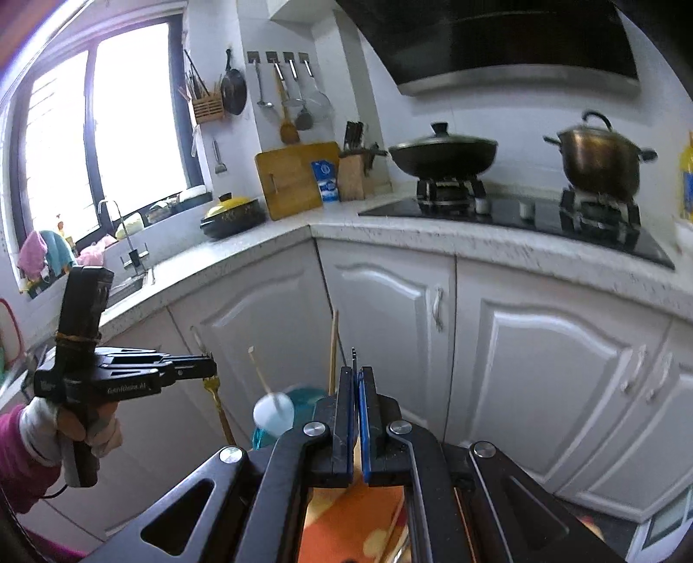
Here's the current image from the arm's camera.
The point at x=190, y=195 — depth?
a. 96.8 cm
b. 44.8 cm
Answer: a
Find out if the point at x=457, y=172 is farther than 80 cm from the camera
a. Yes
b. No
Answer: b
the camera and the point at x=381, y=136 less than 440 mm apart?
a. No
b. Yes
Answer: a
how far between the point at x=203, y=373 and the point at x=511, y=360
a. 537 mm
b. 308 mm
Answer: a
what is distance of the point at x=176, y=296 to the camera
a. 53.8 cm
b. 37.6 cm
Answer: a
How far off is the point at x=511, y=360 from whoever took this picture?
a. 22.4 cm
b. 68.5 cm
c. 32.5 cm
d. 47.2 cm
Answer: d
